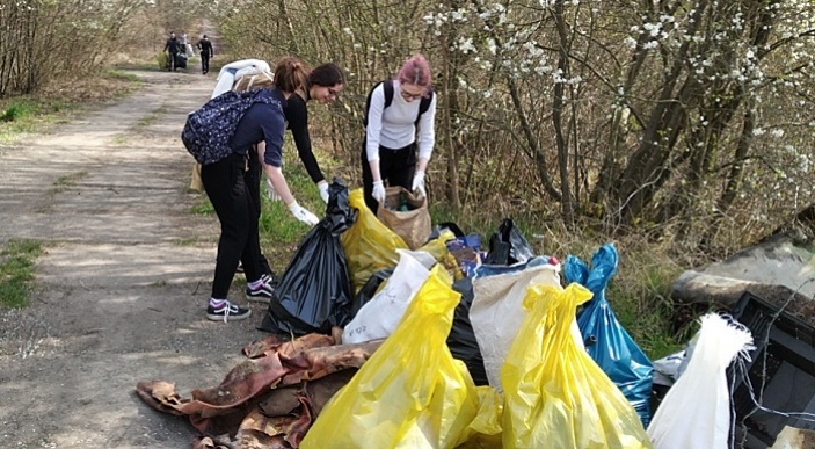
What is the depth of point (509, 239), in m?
4.008
